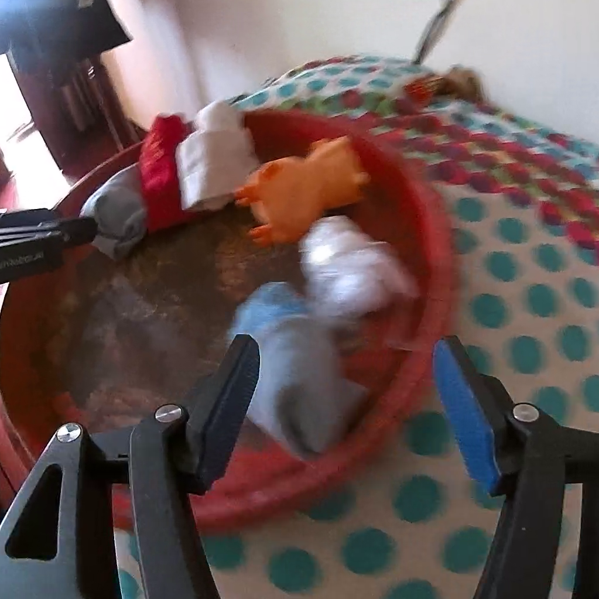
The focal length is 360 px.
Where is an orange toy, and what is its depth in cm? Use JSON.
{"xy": [289, 192], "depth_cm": 21.5}
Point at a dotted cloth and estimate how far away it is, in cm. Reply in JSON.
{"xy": [400, 540], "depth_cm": 12.0}
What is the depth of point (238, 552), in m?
0.12
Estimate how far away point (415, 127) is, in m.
0.33
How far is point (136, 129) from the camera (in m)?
1.67
